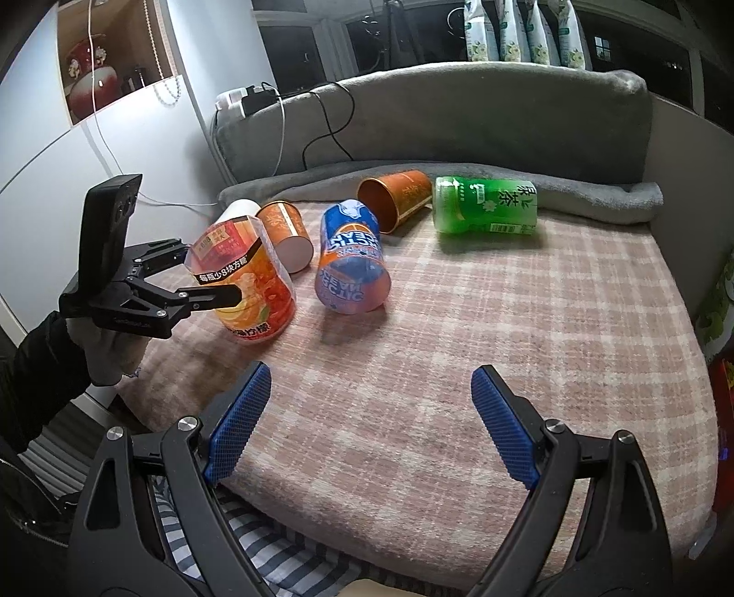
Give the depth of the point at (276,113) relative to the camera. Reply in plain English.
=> The camera is separated from the point at (276,113) by 0.438 meters.
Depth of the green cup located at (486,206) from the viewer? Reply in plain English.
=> The green cup located at (486,206) has a depth from the camera of 0.271 meters.
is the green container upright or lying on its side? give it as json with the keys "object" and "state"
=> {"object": "green container", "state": "lying on its side"}
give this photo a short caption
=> grippers around drinks on a checked cloth
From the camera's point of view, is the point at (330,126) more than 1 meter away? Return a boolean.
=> false
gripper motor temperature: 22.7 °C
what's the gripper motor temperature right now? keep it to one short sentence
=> the gripper motor is at 22.7 °c.
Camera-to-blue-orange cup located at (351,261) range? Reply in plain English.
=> Measured from the camera, the blue-orange cup located at (351,261) is 0.225 meters away.
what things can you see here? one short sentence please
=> there are some orange cups, a few colourful drink containers, a checked cloth, black cables and grippers.
